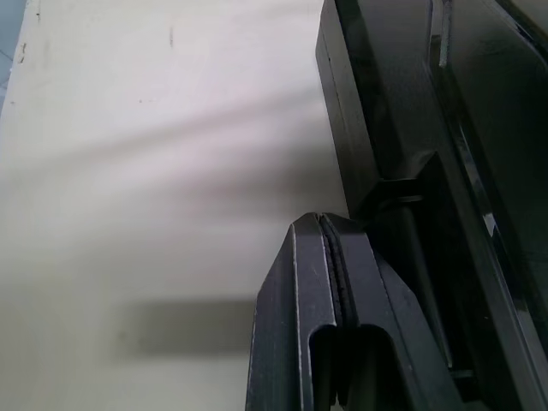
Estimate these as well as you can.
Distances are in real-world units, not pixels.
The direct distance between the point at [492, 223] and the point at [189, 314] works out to 7.7 cm.
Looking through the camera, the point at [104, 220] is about 10.3 cm away.
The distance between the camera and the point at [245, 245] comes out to 10.2 cm.
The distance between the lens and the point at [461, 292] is 7.0 cm.
